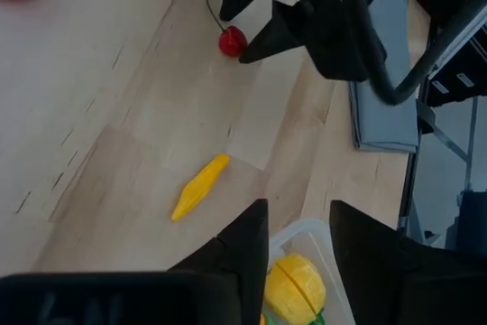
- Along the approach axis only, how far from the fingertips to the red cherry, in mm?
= 177
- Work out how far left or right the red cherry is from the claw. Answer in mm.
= left 45
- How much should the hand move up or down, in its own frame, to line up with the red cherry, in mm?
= up 68
